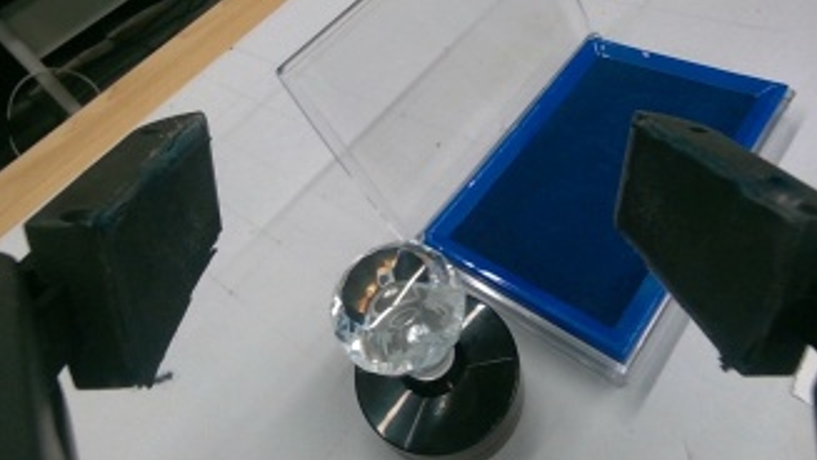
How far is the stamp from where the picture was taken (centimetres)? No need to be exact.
The camera is 13 centimetres from the stamp.

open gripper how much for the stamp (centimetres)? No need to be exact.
Roughly 5 centimetres.

